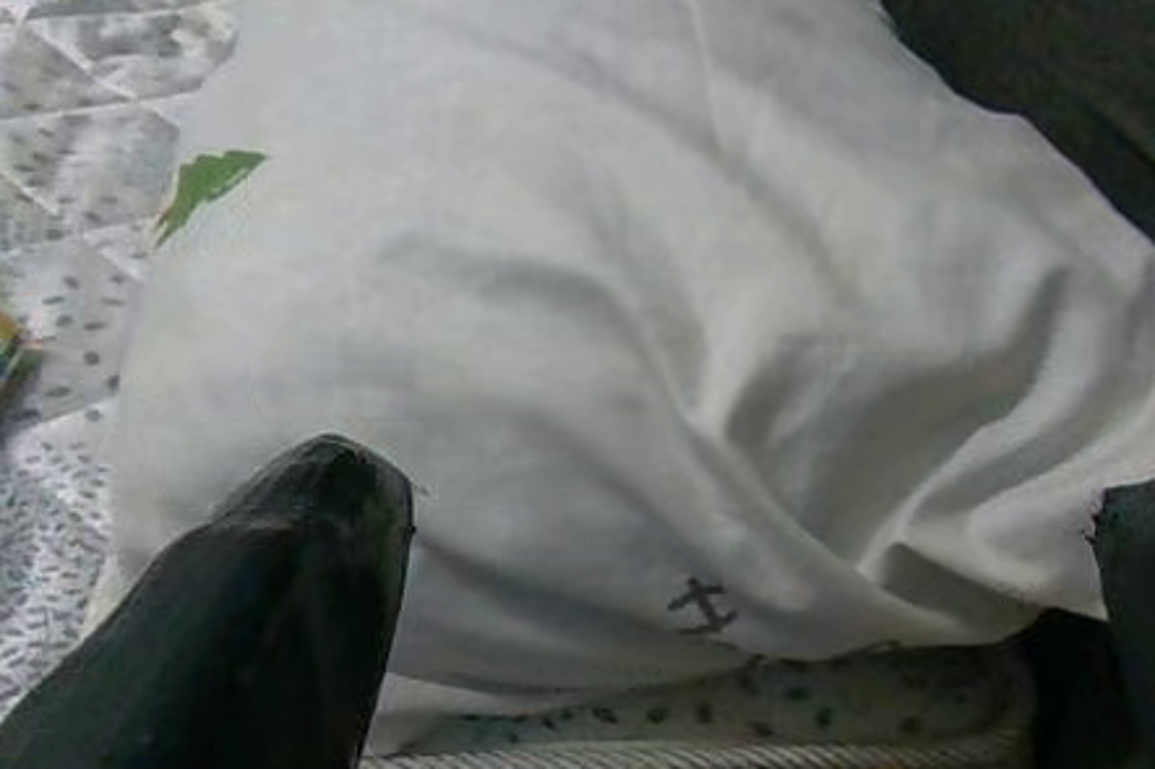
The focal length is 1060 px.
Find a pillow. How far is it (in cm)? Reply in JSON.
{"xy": [668, 282], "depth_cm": 28.9}
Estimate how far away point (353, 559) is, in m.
0.084
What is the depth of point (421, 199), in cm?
30.4
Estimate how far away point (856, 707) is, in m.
0.377
